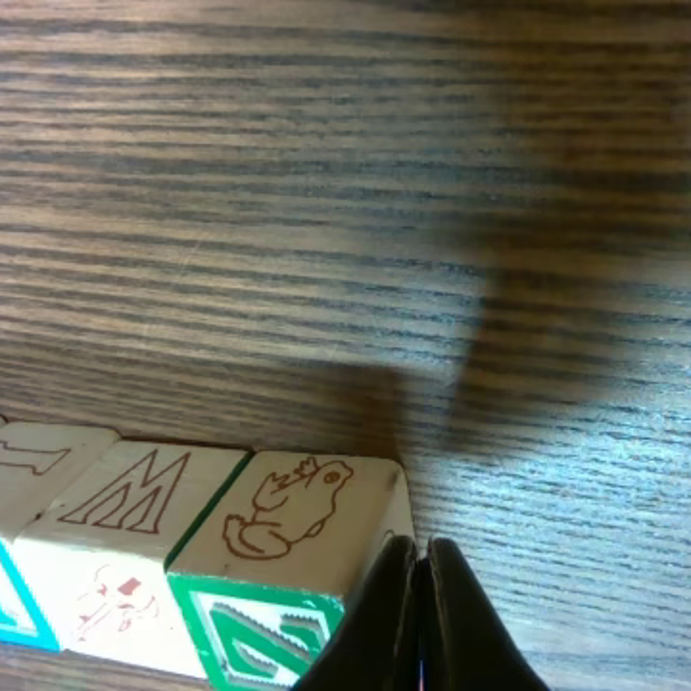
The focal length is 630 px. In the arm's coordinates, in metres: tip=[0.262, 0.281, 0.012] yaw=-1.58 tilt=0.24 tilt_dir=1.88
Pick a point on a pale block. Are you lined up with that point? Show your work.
Pale block: at (106, 536)
Where the gripper would land: (444, 484)
Error right in the image ≈ -0.051 m
Error up in the image ≈ 0.001 m
Image right, in the arm's axes = (cos(yaw), sin(yaw)) = (cos(-1.58), sin(-1.58)) = (-0.009, -1.000)
Image up, in the arm's axes = (-sin(yaw), cos(yaw)) = (1.000, -0.009)
Move = error right × image right + error up × image up = -0.051 × (-0.009, -1.000) + 0.001 × (1.000, -0.009) = (0.001, 0.051) m
New position = tip + move = (0.262, 0.281) + (0.001, 0.051) = (0.263, 0.332) m
Length of the move = √(0.001² + 0.051²) = 0.051 m
Lined up (within 0.02 m)? 0.051 ≥ 0.02, so no
